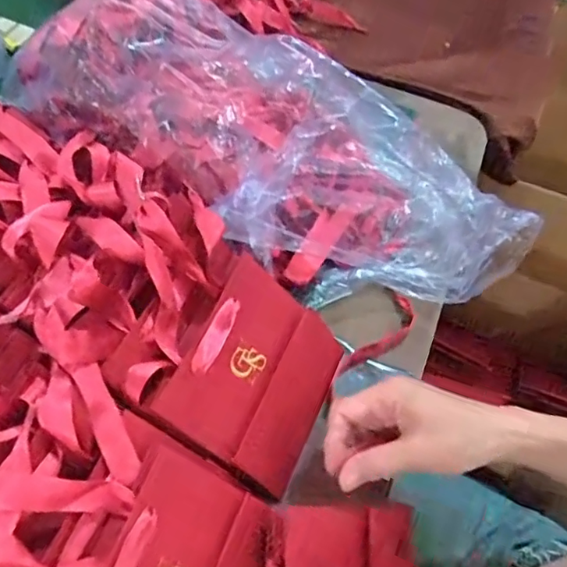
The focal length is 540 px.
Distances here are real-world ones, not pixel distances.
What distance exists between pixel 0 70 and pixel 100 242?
1.164 ft

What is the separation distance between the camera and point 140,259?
0.36m

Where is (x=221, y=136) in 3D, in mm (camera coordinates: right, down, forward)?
(-54, -126, 459)

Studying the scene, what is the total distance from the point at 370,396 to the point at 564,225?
1.671 ft

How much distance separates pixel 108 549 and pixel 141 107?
0.36 m

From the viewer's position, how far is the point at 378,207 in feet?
1.64

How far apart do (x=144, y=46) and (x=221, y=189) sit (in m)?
0.17

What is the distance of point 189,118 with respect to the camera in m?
0.47

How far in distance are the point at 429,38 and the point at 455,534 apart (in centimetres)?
92.2

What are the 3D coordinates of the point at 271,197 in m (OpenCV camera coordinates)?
(-0.010, -0.066, 0.414)

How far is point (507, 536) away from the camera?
489 millimetres

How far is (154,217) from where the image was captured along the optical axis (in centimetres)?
36.5

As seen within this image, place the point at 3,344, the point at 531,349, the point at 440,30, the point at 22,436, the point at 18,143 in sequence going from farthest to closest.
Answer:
the point at 440,30 > the point at 531,349 > the point at 18,143 > the point at 3,344 > the point at 22,436

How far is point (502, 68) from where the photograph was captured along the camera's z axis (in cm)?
105.9

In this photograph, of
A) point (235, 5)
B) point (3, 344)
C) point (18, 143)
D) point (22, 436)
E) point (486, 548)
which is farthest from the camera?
point (235, 5)

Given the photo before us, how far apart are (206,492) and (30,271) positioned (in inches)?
7.50

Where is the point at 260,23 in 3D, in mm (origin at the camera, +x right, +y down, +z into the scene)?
(-29, -330, 678)

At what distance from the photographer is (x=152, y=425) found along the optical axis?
35.9 cm

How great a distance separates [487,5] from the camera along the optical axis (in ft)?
3.09

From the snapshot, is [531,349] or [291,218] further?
[531,349]

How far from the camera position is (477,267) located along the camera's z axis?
1.574ft

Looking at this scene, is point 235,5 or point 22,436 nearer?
point 22,436

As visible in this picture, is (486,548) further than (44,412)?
Yes
